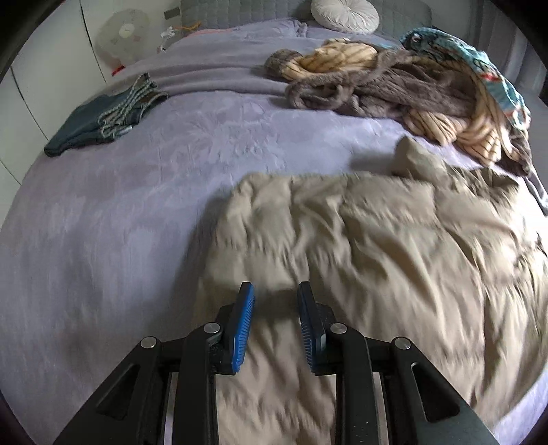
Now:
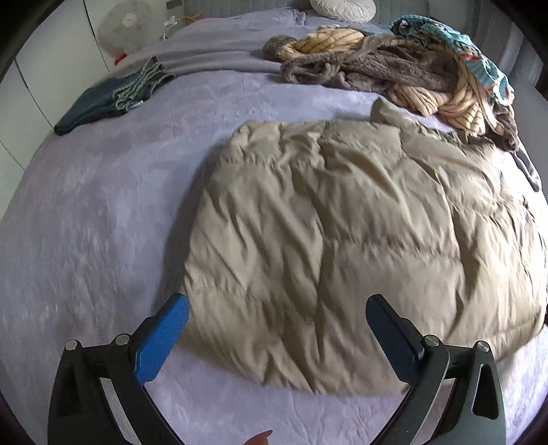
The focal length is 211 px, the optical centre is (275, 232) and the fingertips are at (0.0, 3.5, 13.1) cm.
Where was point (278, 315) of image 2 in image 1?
[293, 425]
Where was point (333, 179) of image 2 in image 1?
[364, 290]
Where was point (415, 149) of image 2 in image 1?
[450, 214]
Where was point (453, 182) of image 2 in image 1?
[488, 259]
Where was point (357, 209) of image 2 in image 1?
[391, 331]
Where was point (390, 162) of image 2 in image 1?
[427, 246]
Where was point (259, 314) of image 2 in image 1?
[273, 425]
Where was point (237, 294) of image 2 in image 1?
[249, 406]
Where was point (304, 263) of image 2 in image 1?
[322, 383]
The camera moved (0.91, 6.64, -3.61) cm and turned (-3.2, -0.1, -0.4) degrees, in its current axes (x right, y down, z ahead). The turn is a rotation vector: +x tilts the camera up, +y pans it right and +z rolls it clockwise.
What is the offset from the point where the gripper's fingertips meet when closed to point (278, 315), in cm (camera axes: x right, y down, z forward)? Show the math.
In image 1: (293, 425)
Lens distortion: too large to triangulate
Depth by eye ≈ 14.1 cm
Right of the camera ≈ 0.2 cm
Down from the camera ≈ 5.8 cm
Offset = (right, down, depth) − fingertips = (0.2, 5.8, 14.1) − (0.0, 3.5, 13.1) = (0.2, 2.3, 1.0) cm
Would the fingertips close on that exact spot? no
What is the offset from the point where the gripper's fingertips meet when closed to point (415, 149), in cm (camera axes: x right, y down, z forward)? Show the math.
In image 1: (450, 214)
Lens distortion: too large to triangulate
Depth by eye ≈ 17.7 cm
Right of the camera ≈ 15.1 cm
Down from the camera ≈ -9.0 cm
Offset = (right, down, depth) − fingertips = (15.1, -9.0, 17.7) − (0.0, 3.5, 13.1) = (15.1, -12.5, 4.6) cm
Would the fingertips close on that exact spot? no
